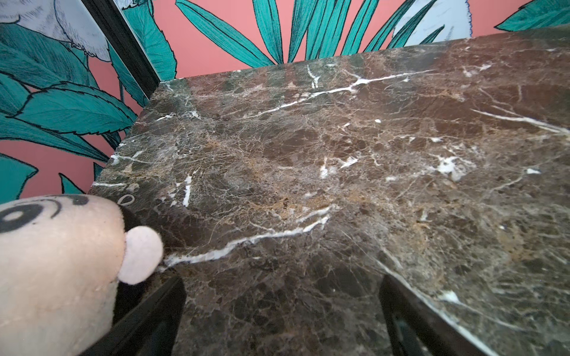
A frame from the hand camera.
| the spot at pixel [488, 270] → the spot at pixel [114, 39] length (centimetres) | 55 |
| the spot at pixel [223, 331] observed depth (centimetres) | 14 |
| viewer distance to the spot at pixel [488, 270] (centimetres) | 14 |
